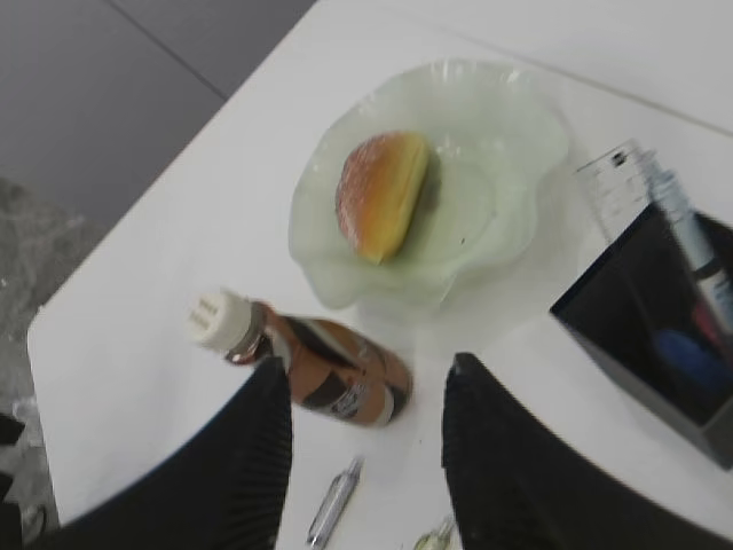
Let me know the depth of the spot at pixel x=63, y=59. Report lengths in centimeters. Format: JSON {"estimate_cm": 101.0}
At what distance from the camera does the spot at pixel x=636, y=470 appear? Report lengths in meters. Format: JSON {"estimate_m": 0.296}
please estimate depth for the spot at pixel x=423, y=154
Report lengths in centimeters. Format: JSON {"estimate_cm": 44.4}
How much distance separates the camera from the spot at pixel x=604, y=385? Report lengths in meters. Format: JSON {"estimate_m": 0.323}
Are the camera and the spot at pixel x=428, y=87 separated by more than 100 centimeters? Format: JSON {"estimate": false}
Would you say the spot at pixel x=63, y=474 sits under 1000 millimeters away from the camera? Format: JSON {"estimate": true}
